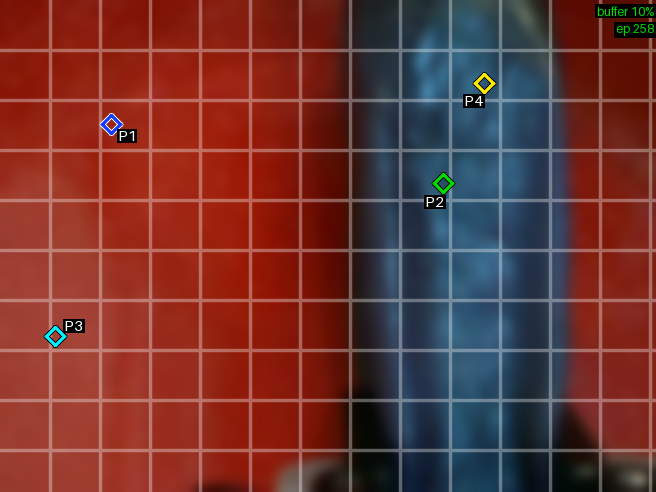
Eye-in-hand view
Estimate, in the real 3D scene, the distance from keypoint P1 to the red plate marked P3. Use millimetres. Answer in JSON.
{"result_mm": 48}
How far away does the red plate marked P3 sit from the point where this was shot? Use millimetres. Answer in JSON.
{"result_mm": 219}
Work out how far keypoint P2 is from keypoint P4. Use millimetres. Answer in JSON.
{"result_mm": 16}
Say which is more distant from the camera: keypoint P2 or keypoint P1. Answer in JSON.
{"result": "keypoint P1"}
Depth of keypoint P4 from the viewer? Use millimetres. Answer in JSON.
{"result_mm": 159}
